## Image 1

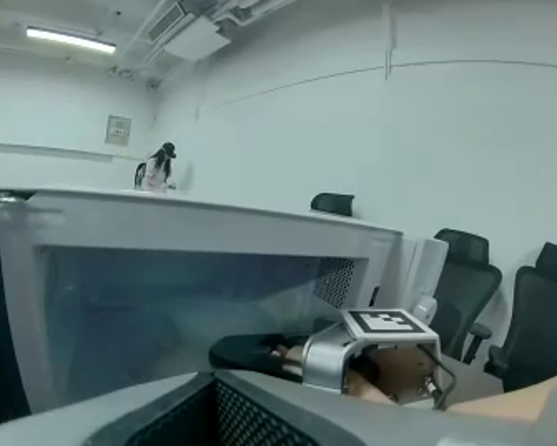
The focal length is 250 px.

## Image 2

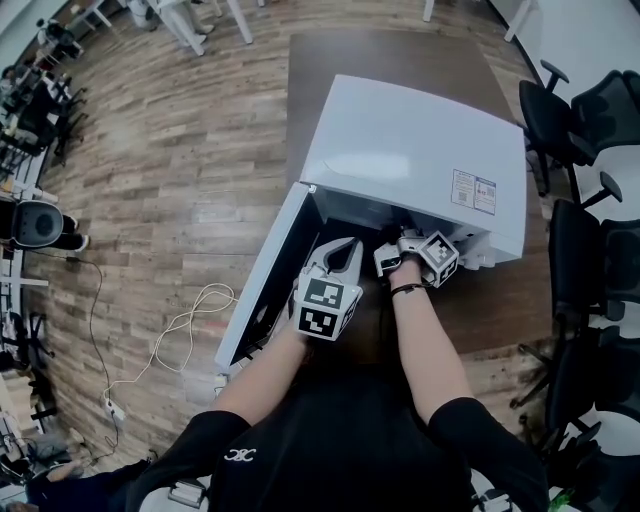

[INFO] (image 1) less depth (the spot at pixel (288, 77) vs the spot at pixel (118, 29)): the spot at pixel (288, 77)
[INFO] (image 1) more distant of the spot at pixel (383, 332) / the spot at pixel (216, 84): the spot at pixel (216, 84)
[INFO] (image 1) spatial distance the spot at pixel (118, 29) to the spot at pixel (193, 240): 4.5 meters
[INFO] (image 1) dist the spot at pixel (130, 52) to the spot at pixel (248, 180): 3.1 meters
